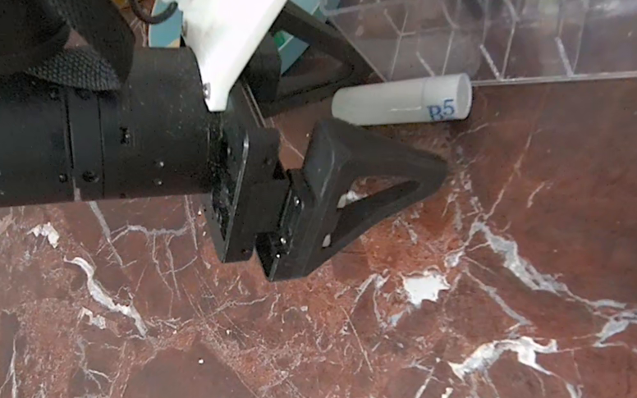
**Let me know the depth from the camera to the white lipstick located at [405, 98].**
28.0 centimeters

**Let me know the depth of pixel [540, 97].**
26.4 centimeters

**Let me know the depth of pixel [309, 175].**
21.2 centimeters

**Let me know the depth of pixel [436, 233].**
26.9 centimeters

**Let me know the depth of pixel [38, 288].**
44.0 centimeters

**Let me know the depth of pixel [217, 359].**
31.5 centimeters

